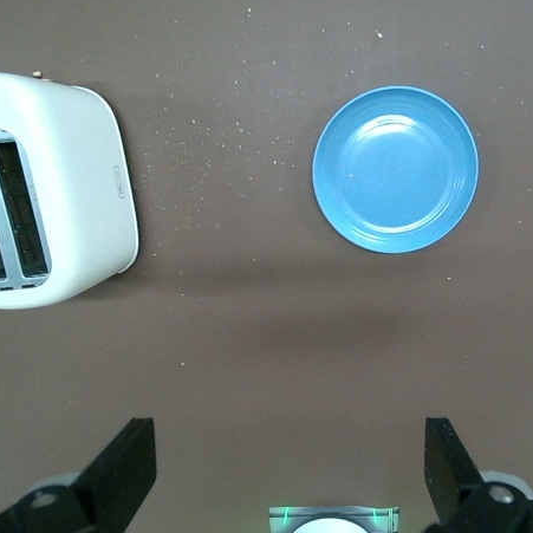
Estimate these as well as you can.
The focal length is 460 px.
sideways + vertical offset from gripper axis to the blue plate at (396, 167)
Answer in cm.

10.2 centimeters right and 13.4 centimeters up.

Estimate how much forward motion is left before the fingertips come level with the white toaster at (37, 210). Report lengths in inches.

~10.4 inches.

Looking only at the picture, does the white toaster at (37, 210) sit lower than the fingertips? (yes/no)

No.

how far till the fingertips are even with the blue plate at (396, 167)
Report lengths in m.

~0.411 meters.

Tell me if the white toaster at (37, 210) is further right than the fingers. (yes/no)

No.

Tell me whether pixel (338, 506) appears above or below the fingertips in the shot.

Below.

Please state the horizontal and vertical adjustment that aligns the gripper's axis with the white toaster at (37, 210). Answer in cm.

25.3 centimeters left and 8.0 centimeters up.

